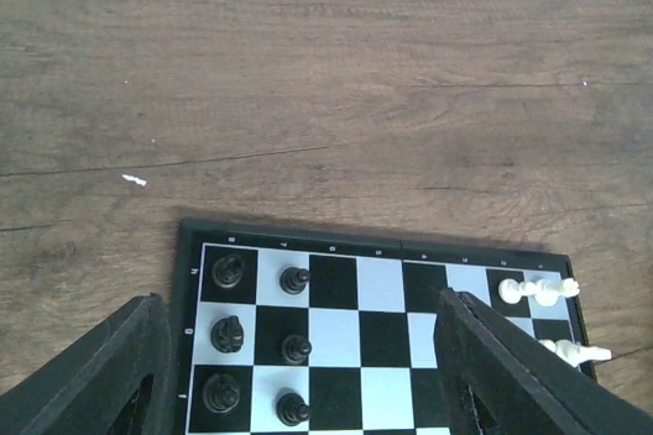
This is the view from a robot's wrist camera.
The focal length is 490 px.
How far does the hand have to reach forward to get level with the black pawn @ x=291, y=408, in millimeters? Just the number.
99
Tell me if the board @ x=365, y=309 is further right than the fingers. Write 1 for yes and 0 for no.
1
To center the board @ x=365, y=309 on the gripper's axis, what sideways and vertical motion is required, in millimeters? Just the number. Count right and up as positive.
38, -141
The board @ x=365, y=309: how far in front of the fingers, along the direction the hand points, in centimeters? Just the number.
15.2
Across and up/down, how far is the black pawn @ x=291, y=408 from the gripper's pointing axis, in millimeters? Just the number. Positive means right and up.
-6, -159
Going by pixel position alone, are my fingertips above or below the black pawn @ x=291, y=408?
above
